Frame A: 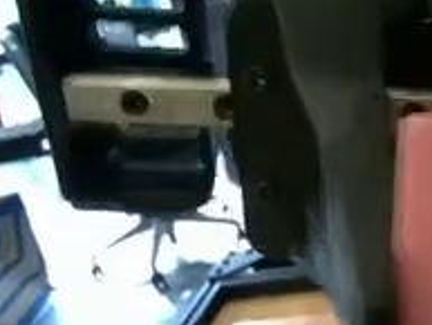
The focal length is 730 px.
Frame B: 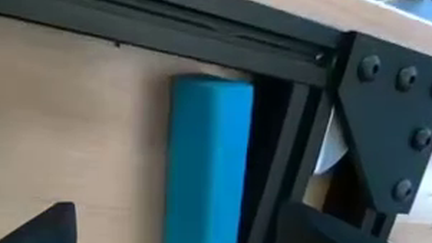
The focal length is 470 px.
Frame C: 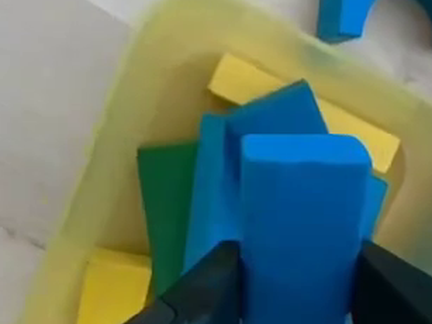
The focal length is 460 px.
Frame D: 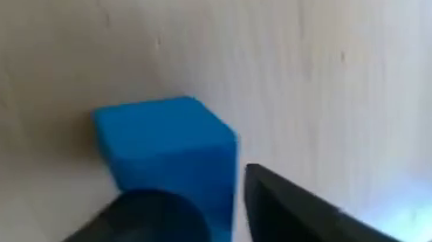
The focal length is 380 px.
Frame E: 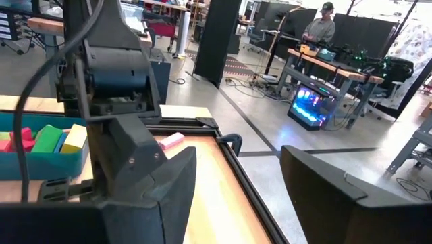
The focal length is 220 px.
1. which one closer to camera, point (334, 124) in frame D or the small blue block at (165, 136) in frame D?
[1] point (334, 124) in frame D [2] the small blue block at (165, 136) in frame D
[2] the small blue block at (165, 136) in frame D
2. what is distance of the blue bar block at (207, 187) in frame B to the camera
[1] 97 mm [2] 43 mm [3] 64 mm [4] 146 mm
[4] 146 mm
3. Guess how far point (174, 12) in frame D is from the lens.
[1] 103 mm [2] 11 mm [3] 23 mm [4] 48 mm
[1] 103 mm
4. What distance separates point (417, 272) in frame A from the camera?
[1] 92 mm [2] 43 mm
[1] 92 mm
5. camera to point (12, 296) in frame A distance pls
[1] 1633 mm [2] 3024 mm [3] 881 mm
[2] 3024 mm
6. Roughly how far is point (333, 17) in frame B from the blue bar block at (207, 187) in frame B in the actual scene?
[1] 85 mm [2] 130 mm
[1] 85 mm
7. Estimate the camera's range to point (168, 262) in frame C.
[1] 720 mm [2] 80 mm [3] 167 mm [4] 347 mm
[3] 167 mm
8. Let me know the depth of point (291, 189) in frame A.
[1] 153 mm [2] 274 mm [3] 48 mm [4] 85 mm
[1] 153 mm
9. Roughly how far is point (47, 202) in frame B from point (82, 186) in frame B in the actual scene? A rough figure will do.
12 mm.
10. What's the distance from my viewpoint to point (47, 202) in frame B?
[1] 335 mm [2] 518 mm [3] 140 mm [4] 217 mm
[3] 140 mm
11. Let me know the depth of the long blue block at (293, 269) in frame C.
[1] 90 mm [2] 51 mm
[1] 90 mm
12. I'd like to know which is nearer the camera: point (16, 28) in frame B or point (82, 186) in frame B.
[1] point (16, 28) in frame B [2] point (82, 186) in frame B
[1] point (16, 28) in frame B
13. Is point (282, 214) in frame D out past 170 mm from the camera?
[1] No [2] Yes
[1] No
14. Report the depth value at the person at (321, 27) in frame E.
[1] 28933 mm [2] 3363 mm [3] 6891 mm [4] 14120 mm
[2] 3363 mm
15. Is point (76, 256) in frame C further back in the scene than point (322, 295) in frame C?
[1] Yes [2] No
[1] Yes
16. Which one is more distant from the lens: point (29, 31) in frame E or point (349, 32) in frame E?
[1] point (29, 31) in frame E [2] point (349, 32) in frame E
[2] point (349, 32) in frame E
